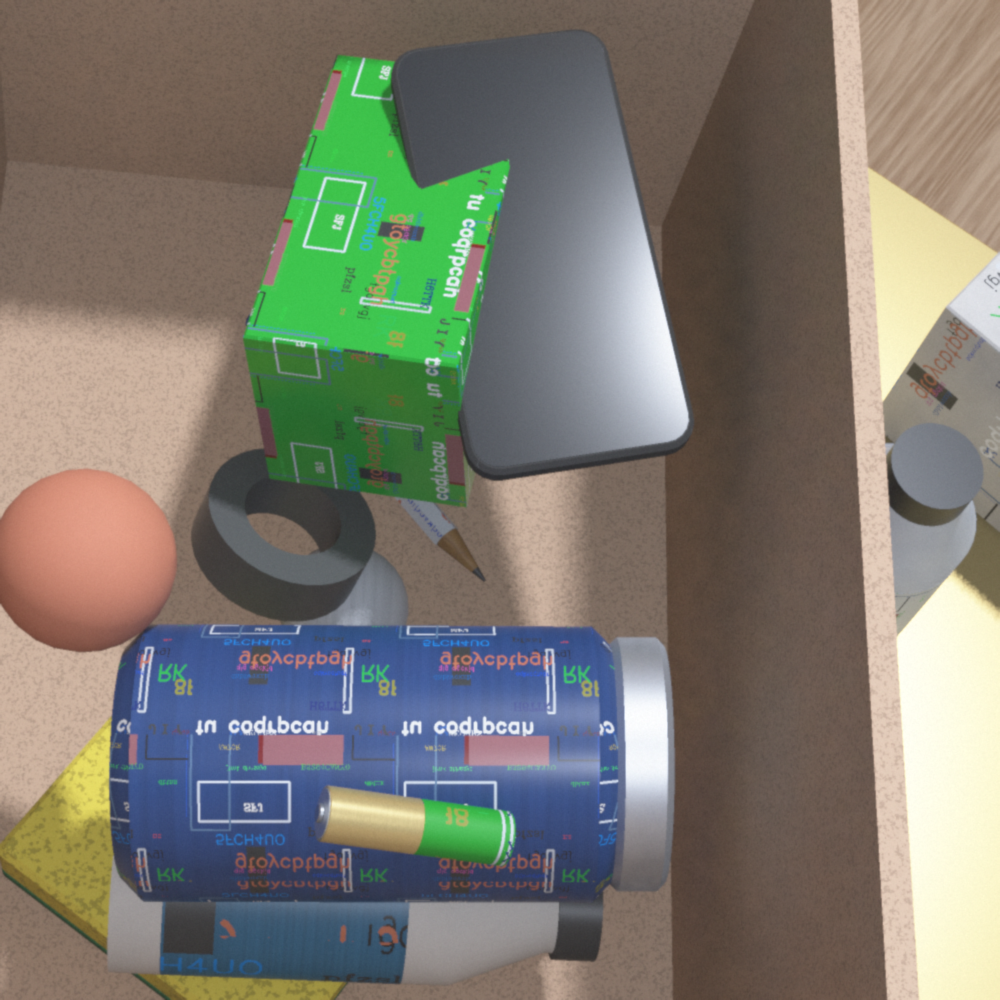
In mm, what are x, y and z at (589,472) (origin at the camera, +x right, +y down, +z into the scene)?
(32, -10, 806)

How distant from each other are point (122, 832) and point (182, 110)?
0.991 ft

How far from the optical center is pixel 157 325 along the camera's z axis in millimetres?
804

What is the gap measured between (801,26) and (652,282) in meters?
0.087

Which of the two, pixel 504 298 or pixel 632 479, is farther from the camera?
pixel 632 479

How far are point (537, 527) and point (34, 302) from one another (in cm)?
19.6

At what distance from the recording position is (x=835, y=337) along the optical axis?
60.3 centimetres

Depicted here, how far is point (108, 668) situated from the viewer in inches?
29.40

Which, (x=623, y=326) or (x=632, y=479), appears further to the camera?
(x=632, y=479)

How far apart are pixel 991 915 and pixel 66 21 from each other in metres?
0.432

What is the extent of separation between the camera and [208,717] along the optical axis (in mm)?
590

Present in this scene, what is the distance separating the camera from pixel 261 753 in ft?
1.928

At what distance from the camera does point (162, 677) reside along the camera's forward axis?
1.957 feet

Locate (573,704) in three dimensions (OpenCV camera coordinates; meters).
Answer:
(0.019, 0.054, 0.594)

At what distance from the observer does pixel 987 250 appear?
878 millimetres

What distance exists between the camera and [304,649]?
1.988ft

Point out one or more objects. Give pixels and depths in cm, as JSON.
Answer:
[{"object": "jar", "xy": [392, 725], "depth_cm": 59.0}, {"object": "ball", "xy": [85, 560], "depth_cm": 58.9}]

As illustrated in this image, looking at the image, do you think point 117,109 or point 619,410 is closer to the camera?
point 619,410
